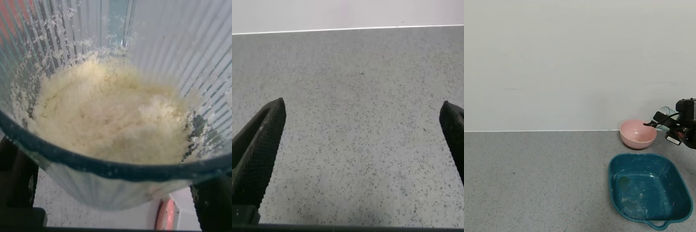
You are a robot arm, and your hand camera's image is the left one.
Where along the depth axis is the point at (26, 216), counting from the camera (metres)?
0.061 m
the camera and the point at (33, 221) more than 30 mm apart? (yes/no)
yes
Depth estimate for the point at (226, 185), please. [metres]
0.081 m
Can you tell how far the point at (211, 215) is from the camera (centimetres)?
8.7 cm
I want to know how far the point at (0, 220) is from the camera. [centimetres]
5.9 cm
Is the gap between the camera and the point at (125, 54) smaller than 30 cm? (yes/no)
yes
